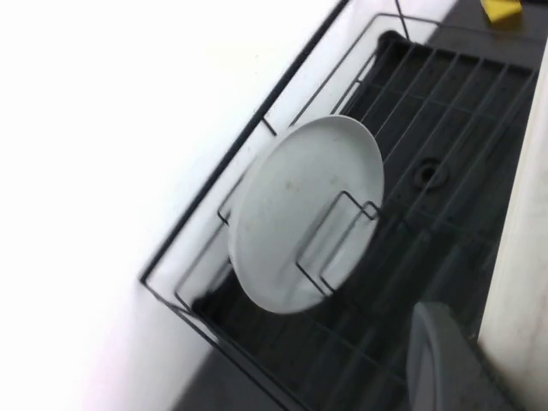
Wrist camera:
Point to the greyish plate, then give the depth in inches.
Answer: (304, 214), 19.2 inches
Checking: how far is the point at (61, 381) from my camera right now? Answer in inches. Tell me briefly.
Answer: In camera coordinates, the point at (61, 381) has a depth of 19.0 inches.
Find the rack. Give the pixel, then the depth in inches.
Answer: (461, 94), 24.8 inches
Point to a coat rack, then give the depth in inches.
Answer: The camera can't see the coat rack from here.
